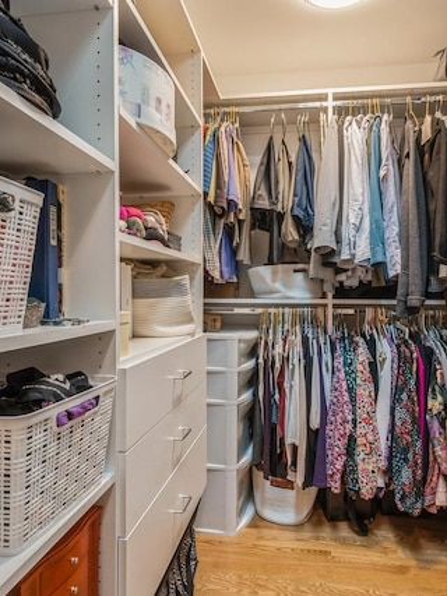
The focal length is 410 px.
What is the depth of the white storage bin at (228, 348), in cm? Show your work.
Edge pixels: (205, 334), (258, 333)
Real size ≈ 23.7 cm
Size in pixels = √((258 - 205)² + (334 - 333)²) = 53 px
Depth = focal length × real size / size in pixels = 410 × 23.7 / 53 = 183.3 cm
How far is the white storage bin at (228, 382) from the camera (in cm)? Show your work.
Edge pixels: (207, 371), (255, 371)
Real size ≈ 21.7 cm
Size in pixels = 255 - 207 = 48 px
Depth = focal length × real size / size in pixels = 410 × 21.7 / 48 = 185.4 cm
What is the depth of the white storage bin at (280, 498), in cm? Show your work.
Edge pixels: (252, 480), (315, 502)
Real size ≈ 32.0 cm
Size in pixels = √((315 - 252)² + (502 - 480)²) = 67 px
Depth = focal length × real size / size in pixels = 410 × 32.0 / 67 = 195.8 cm
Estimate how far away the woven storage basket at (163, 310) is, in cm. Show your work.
Edge pixels: (132, 306), (193, 306)
Real size ≈ 20.1 cm
Size in pixels = 193 - 132 = 61 px
Depth = focal length × real size / size in pixels = 410 × 20.1 / 61 = 135.1 cm
